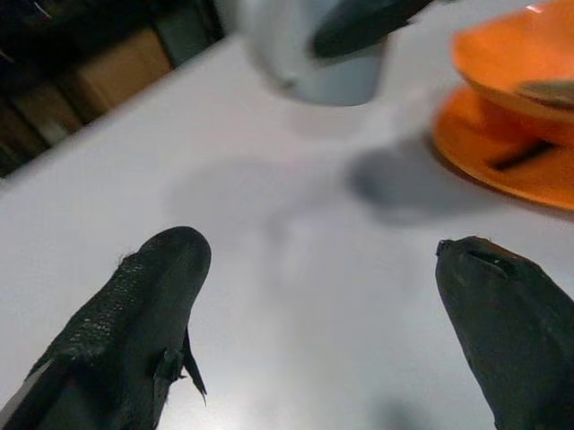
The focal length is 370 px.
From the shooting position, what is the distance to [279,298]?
0.25 metres

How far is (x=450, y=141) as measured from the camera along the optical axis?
0.30m

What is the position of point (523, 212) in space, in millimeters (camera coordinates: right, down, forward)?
(157, -1, 246)

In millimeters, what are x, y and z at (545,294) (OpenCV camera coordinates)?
(48, 15, 68)

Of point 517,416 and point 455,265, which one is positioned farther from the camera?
point 455,265

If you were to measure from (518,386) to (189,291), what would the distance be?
70mm

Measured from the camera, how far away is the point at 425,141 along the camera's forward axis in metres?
0.33

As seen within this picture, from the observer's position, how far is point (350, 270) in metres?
0.25

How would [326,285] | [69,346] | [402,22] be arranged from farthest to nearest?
[326,285]
[402,22]
[69,346]

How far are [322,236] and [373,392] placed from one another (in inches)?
4.59

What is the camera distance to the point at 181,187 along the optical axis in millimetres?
378

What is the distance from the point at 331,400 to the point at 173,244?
15.3 cm

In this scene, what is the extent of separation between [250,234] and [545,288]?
0.24 m

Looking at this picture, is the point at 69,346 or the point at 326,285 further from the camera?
the point at 326,285

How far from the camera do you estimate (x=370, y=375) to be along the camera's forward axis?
0.20 meters

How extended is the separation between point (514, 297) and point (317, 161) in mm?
282

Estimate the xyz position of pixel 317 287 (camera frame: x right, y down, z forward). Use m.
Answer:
(0.019, 0.049, 0.248)

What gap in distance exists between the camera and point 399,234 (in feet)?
0.85

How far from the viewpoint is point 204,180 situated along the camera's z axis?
37.5cm

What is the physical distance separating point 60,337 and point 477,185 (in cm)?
28.0

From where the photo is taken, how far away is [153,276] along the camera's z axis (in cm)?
7.2

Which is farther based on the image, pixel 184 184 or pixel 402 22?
pixel 184 184

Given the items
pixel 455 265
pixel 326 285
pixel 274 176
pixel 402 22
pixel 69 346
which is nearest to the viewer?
pixel 69 346
